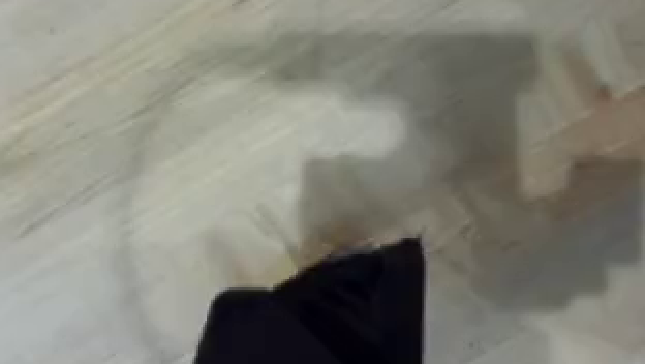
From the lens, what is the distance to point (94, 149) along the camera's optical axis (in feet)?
1.407

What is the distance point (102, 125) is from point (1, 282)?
0.101 meters

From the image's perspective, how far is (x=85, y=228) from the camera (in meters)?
0.431

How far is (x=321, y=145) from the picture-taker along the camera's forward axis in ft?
1.387

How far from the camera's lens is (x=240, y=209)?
42.6 cm

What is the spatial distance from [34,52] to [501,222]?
0.884 ft

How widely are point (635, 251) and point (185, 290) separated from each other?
10.13 inches

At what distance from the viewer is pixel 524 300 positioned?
0.421 metres

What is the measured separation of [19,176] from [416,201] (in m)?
0.215

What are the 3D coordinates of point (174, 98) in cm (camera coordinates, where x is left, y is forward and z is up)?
(7.9, 42.6, 4.5)

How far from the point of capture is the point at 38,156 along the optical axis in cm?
43.0

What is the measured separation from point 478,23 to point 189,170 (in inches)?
7.07

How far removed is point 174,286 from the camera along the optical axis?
1.410ft

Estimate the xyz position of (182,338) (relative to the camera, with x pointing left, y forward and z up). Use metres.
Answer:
(0.076, 0.431, -0.087)

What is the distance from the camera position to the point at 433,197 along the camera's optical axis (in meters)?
0.421

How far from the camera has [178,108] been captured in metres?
0.426

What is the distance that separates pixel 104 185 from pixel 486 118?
213 mm

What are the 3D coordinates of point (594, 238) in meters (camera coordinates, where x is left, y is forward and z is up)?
(-0.157, 0.417, -0.033)
